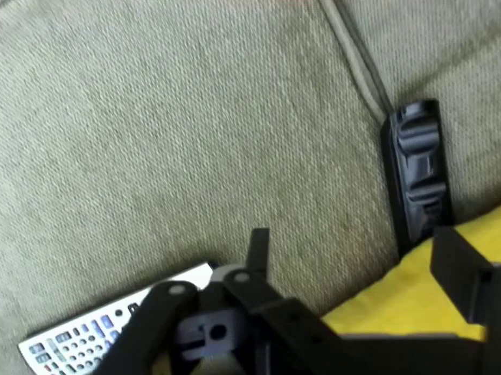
Operator: Could you tell me how long the black remote @ x=419, y=171 is in the real world? [cm]
Robot: 10.3 cm
Operator: Give me the width of the black remote @ x=419, y=171, please. [cm]
Robot: 4.2 cm
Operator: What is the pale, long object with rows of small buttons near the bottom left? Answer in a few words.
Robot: a remote control
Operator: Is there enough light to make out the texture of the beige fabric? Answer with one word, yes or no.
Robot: yes
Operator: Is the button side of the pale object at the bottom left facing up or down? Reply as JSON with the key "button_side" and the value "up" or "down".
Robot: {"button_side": "up"}
